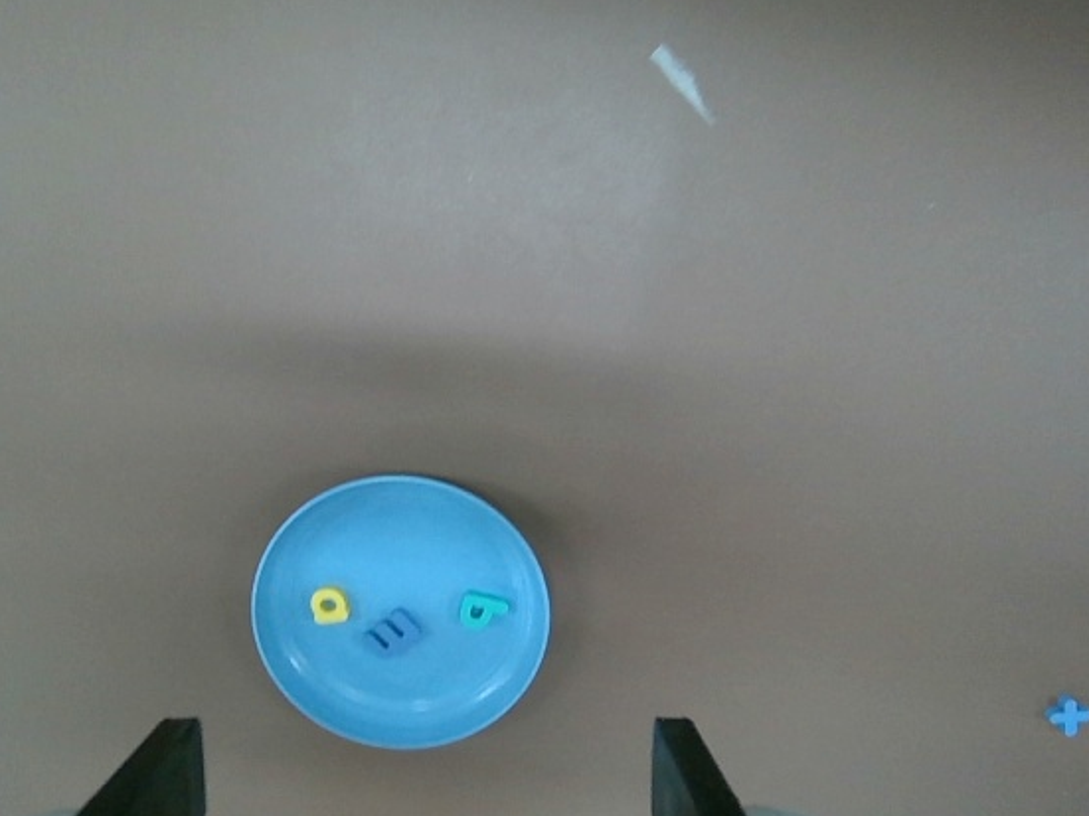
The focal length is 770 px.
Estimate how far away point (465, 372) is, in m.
0.492
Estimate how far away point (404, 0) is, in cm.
43.8
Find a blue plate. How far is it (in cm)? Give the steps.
Location: (400, 595)
Edge pixels: (253, 612), (548, 612)
Size in pixels = 548 - 253 = 295 px
Real size ≈ 19.7 cm
Distance from the camera = focal length · real size / size in pixels = 770 · 19.7 / 295 = 51.4 cm
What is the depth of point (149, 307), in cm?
48.3
